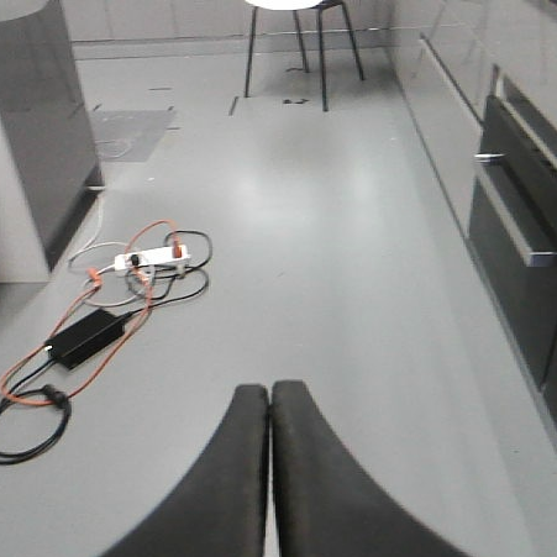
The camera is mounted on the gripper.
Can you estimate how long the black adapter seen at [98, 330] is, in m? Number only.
0.185

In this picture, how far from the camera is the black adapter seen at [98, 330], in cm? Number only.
151.2

